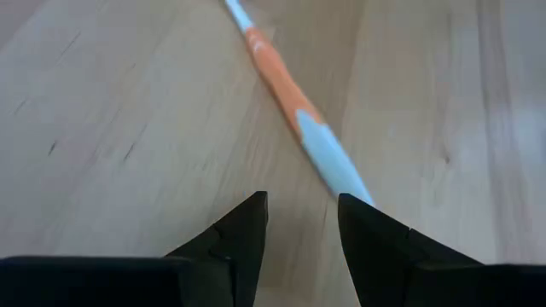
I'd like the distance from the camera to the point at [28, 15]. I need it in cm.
~11.1 centimeters.
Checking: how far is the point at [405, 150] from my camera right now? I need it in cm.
~14.4 centimeters.
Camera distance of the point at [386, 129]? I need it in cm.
~14.5 centimeters.
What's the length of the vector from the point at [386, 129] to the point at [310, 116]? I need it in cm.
~4.5 centimeters.
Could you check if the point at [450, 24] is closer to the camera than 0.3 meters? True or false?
True.
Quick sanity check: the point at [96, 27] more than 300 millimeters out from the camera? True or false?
False.
